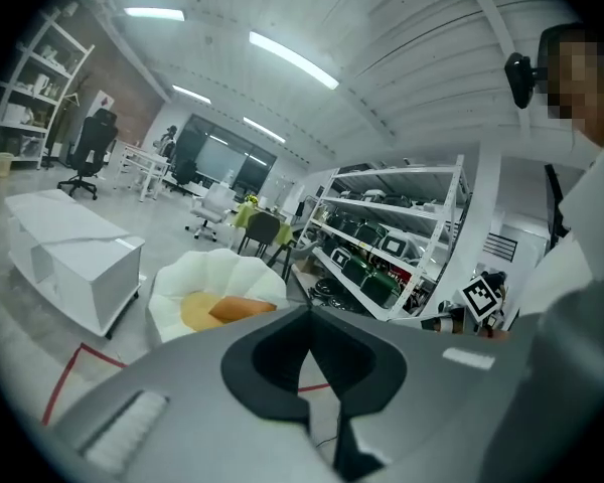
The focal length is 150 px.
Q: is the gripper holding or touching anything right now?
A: no, its dark jaws look empty.
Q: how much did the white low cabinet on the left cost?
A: can't tell from the photo.
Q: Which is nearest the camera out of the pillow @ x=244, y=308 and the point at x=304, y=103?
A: The pillow @ x=244, y=308.
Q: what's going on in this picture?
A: it's a fisheye view from a gripper in a bright workshop or office space, with shelving full of gear, desks and chairs, a white petal-shaped seat, and part of a person at the right edge.
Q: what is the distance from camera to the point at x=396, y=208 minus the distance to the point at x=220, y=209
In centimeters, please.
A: Around -101 centimeters.
